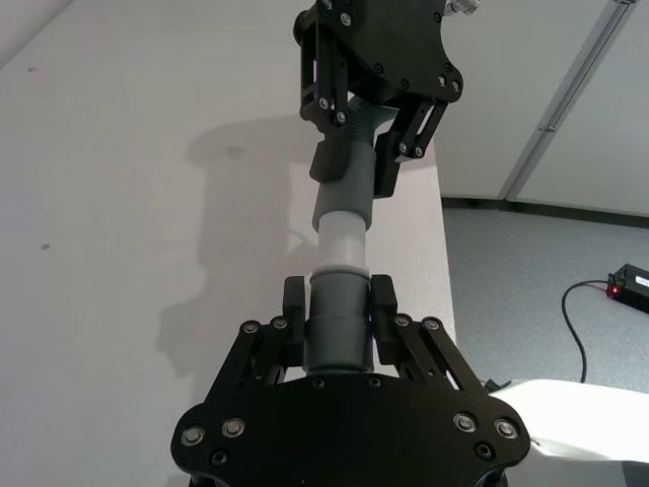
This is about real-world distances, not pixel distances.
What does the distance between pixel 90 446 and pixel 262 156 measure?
1.002 ft

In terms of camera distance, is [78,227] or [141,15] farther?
[141,15]

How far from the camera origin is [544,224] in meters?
1.592

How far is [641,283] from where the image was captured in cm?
132.6

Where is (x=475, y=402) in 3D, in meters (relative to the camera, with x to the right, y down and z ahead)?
(0.048, 0.050, 0.125)

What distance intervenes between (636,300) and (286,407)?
164.0 centimetres

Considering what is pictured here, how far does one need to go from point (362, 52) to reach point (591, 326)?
1419 mm

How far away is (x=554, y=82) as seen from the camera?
110.6 cm

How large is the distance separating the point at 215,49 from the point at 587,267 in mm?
1469

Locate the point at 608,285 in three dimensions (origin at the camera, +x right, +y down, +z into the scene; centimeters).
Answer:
(99.5, 14.1, 137.7)

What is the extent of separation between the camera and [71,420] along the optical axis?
0.235 meters

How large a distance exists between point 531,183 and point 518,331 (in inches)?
20.57

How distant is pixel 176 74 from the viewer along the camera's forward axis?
0.531 m

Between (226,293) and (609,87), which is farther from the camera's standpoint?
(609,87)

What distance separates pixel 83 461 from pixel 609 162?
5.079 ft

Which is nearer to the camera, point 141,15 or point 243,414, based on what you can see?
point 243,414

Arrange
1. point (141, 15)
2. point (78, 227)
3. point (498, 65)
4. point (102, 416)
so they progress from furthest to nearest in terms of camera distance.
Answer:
point (498, 65) → point (141, 15) → point (78, 227) → point (102, 416)

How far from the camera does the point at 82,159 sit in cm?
38.6

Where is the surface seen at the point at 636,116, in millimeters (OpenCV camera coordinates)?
(910, -375, 1149)

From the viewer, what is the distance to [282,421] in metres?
0.118

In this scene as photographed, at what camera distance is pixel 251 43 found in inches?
25.81

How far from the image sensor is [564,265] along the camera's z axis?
1445 mm

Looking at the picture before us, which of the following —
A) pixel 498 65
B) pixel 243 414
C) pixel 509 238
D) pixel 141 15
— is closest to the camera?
pixel 243 414
